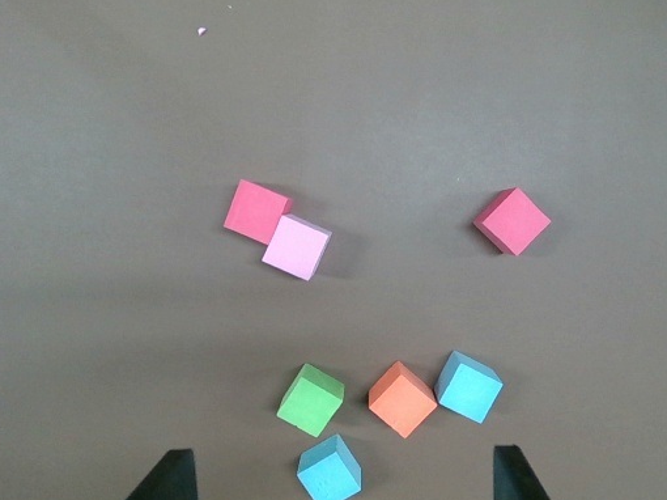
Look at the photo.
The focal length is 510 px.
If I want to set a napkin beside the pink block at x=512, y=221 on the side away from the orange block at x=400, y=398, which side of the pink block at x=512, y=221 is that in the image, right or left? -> right
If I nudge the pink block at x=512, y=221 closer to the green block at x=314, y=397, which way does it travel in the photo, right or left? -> left
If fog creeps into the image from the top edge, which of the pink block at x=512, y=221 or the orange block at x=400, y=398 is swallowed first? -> the pink block
